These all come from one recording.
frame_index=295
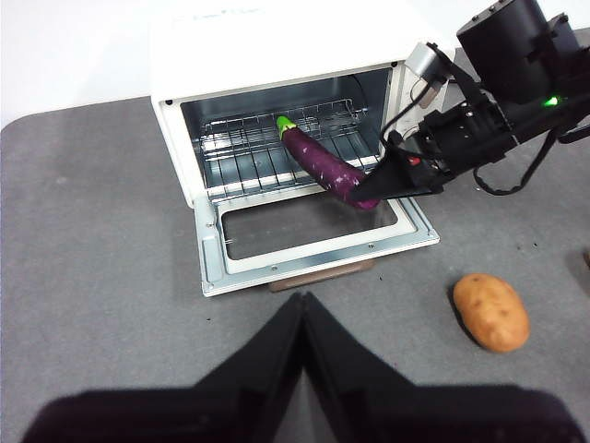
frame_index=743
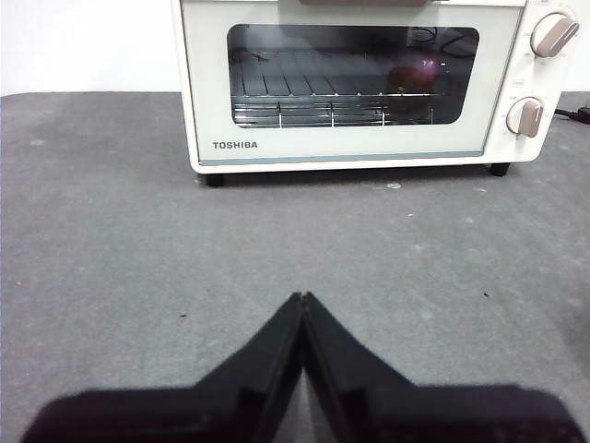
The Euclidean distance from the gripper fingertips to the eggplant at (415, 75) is 323mm.
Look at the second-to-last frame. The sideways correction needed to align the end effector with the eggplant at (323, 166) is 24mm to the right.
